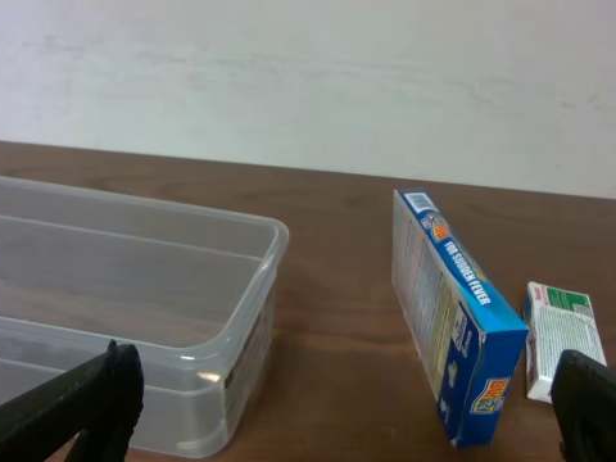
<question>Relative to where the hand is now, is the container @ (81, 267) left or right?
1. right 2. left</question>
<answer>2</answer>
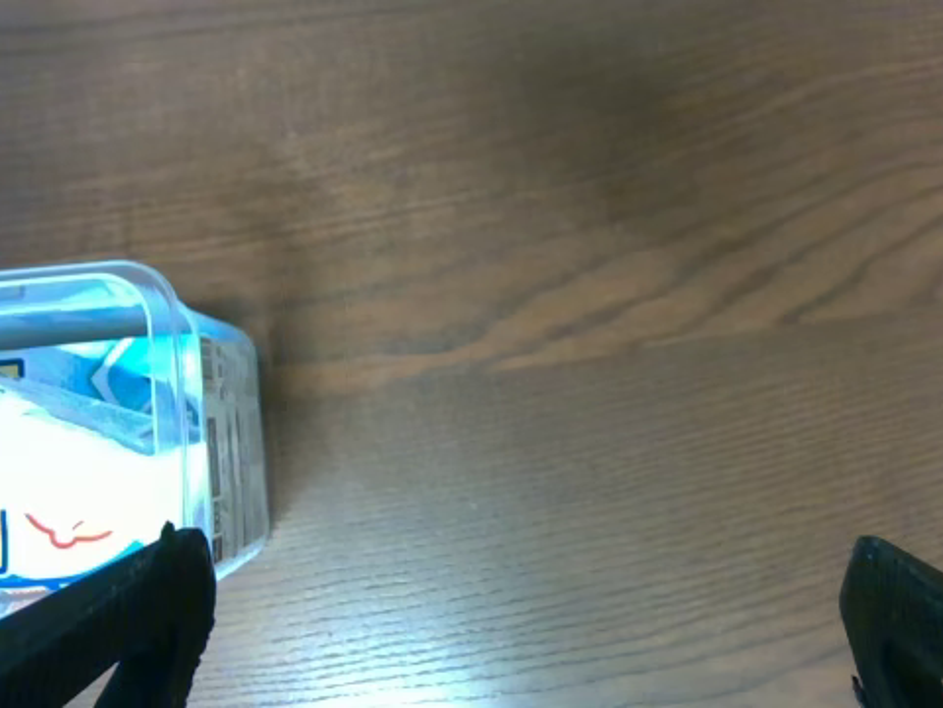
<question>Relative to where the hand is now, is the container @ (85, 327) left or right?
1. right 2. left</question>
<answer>2</answer>
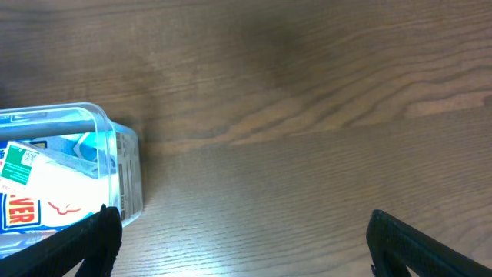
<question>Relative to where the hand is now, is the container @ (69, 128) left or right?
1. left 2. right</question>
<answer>1</answer>
